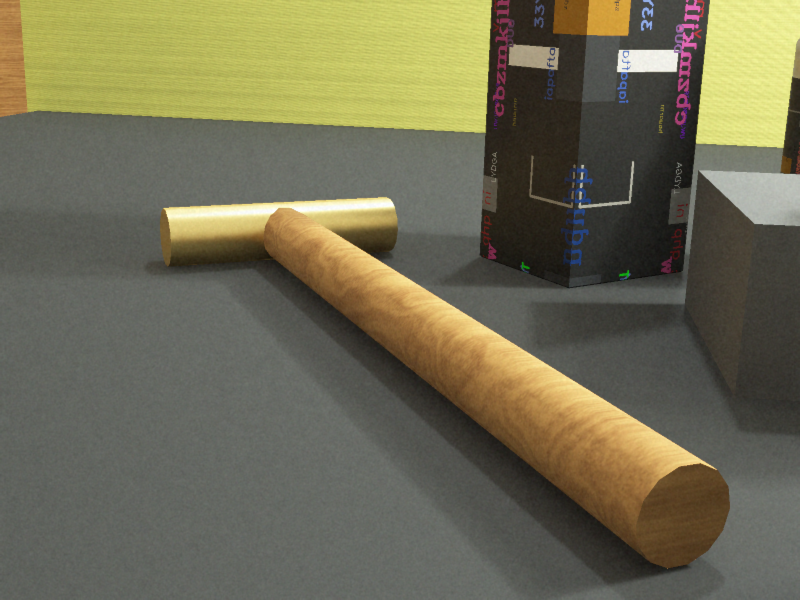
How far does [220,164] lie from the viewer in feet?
2.605

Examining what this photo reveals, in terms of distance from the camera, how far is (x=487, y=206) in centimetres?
51.3

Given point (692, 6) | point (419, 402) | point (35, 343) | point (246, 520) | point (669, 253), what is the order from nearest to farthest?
point (246, 520) → point (419, 402) → point (35, 343) → point (692, 6) → point (669, 253)

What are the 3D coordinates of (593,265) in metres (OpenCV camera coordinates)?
(0.086, -0.015, 0.472)

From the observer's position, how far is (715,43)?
3.183 ft

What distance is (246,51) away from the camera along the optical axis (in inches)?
41.90

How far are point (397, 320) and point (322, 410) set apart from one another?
4.4 cm

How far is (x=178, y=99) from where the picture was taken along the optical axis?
1.092 m

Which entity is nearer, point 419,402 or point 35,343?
point 419,402

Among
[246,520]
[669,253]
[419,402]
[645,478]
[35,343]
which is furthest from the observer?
[669,253]

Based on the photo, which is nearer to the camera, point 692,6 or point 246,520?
point 246,520

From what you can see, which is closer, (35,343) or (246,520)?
(246,520)

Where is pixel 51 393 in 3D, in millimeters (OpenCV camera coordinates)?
(-108, 29, 330)

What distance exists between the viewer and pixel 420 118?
1045 mm

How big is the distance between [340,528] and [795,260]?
0.170 m

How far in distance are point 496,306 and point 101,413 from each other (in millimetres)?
181

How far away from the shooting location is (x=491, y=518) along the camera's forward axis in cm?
25.7

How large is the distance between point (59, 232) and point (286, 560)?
365mm

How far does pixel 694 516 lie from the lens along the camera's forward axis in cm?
23.3

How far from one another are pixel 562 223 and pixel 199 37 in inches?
27.67

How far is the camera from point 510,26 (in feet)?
1.578

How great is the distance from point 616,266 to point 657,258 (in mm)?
25

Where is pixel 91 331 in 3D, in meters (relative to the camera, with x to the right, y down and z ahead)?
(-0.114, 0.012, 0.392)
